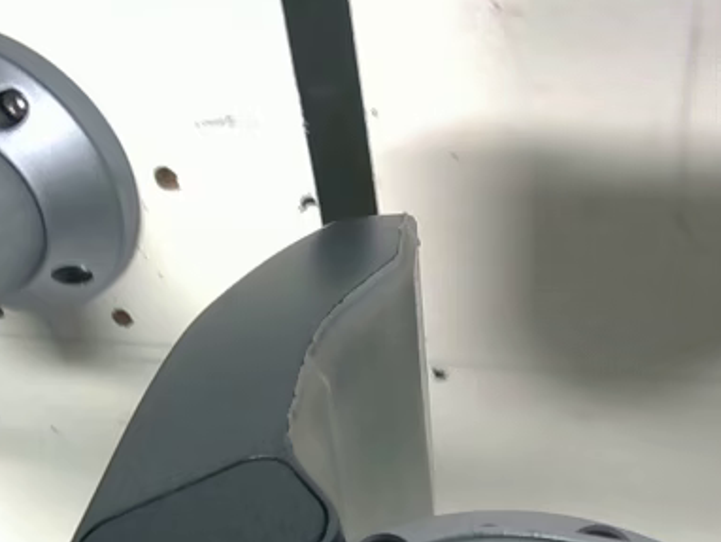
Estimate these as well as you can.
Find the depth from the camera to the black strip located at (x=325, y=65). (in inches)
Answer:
8.6 in
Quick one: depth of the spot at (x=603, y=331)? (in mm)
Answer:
242 mm
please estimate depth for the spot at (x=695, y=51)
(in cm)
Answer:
18.9 cm
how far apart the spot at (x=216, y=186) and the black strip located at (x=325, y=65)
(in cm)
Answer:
5.9 cm
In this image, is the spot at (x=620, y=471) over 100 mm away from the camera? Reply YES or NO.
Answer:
YES
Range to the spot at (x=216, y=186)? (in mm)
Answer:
250 mm
